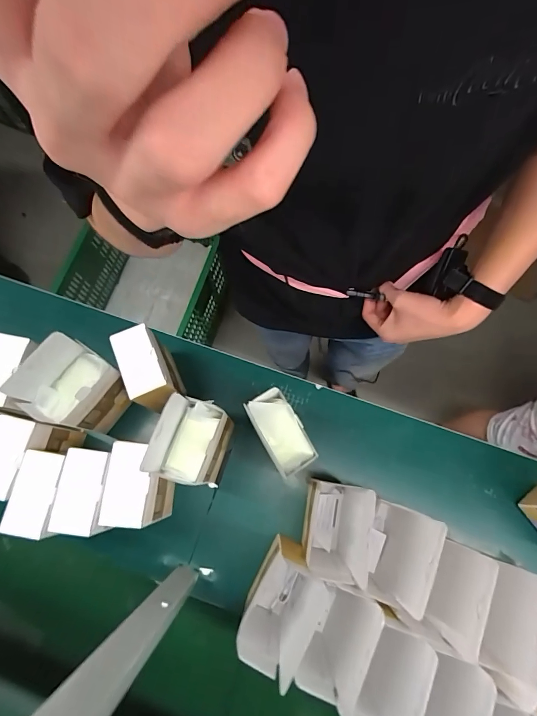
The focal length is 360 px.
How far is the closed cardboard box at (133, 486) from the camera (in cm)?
61.6
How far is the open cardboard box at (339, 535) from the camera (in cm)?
57.2
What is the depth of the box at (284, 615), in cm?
54.2
